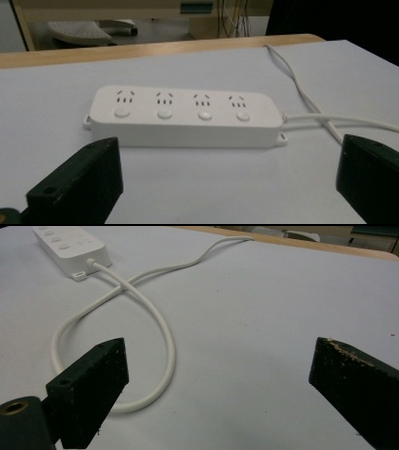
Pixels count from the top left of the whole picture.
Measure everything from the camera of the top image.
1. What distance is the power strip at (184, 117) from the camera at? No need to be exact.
About 26 centimeters.
